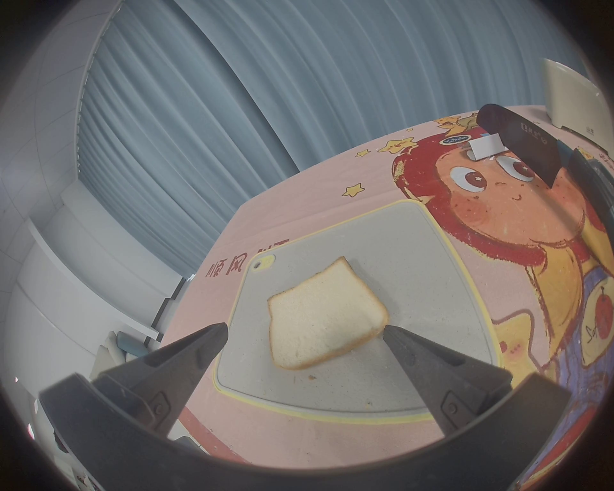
Which is closer: point column 435, row 243, point column 341, row 249? Answer in a sentence.
The nearer one is point column 435, row 243.
How far off is point column 304, row 310 from the bread at column 322, row 314? Tell me briefly.
Estimated: 0.018 meters.
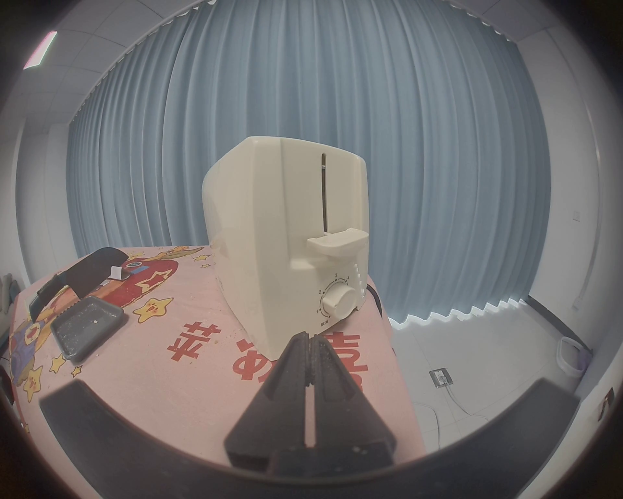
Which is closer: point column 300, row 148, point column 360, row 292? Answer in a sentence.
The nearer one is point column 300, row 148.
How far off is the round dial at column 337, row 299 from point column 363, row 349? Tell me briefly.
Estimated: 0.055 meters.
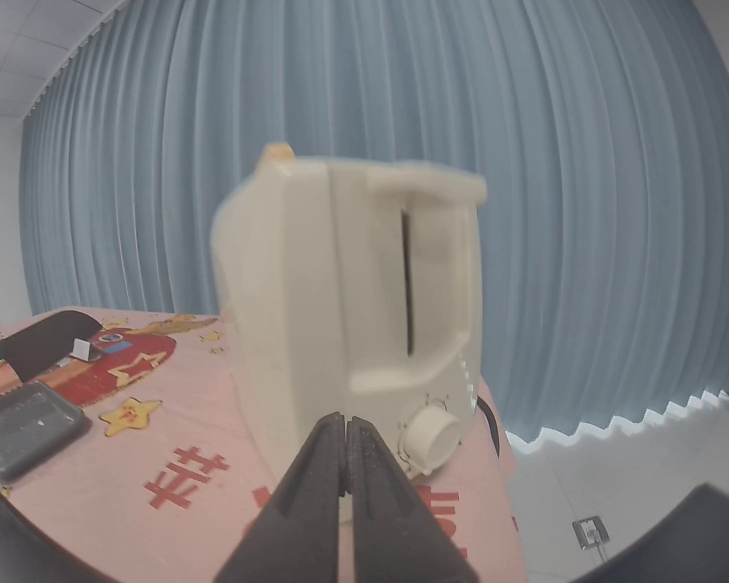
Which is closer: the dial at column 428, row 436, point column 452, row 148? Answer in a sentence.
The nearer one is the dial at column 428, row 436.
How far off is point column 306, row 397 from the dial at column 428, row 436? Tell me briefly.
Estimated: 0.057 meters.
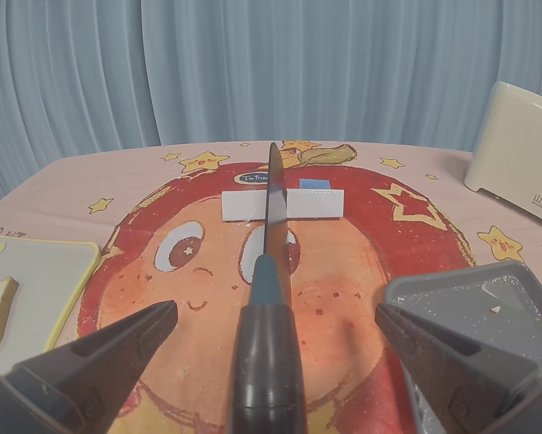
Which is closer: point column 382, row 205, point column 434, row 329? Answer in a sentence.
The nearer one is point column 434, row 329.
How far off is point column 382, row 205 from point column 294, row 267? Tell me briefly.
Estimated: 0.126 meters.
